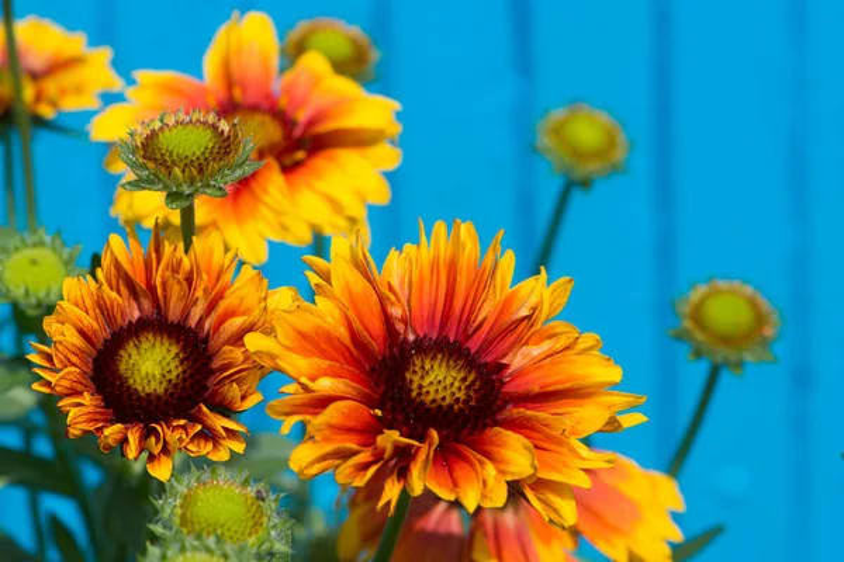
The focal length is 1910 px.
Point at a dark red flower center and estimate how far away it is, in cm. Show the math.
Pixel: (438, 389)
Edge pixels: (376, 380), (500, 399)
Apparent span = √((500 - 376)² + (399 - 380)²) = 125 px
True span ≈ 2.3 cm
Distance = focal length × true span / apparent span = 1910 × 2.3 / 125 = 35.1 cm
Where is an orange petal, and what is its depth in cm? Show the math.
Pixel: (244, 61)
Edge pixels: (238, 103), (251, 11)
Apparent span = √((251 - 238)² + (103 - 11)²) = 93 px
True span ≈ 2.2 cm
Distance = focal length × true span / apparent span = 1910 × 2.2 / 93 = 45.2 cm
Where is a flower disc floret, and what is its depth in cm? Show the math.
Pixel: (186, 156)
Edge pixels: (121, 159), (251, 153)
Apparent span = √((251 - 121)² + (159 - 153)²) = 130 px
True span ≈ 2.4 cm
Distance = focal length × true span / apparent span = 1910 × 2.4 / 130 = 35.3 cm
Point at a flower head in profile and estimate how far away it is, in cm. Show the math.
Pixel: (443, 377)
Edge pixels: (246, 337), (637, 422)
Apparent span = √((637 - 246)² + (422 - 337)²) = 400 px
True span ≈ 7.2 cm
Distance = focal length × true span / apparent span = 1910 × 7.2 / 400 = 34.4 cm
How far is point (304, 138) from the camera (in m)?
0.445
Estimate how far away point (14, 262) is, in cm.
39.1
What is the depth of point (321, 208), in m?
0.413
